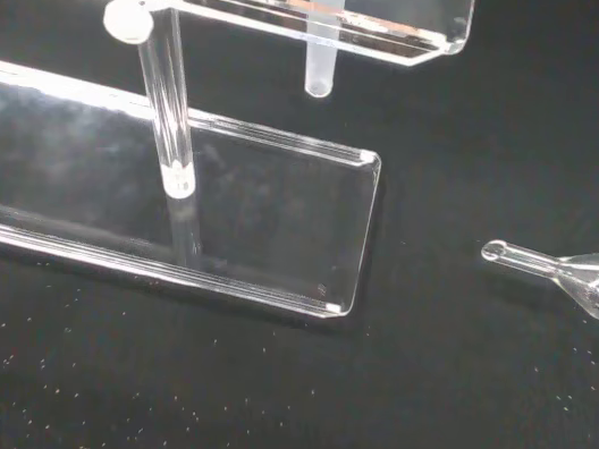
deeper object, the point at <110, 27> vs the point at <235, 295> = point at <235, 295>
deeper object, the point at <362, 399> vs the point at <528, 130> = point at <528, 130>
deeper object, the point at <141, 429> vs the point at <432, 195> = point at <432, 195>
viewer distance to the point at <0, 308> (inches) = 12.9
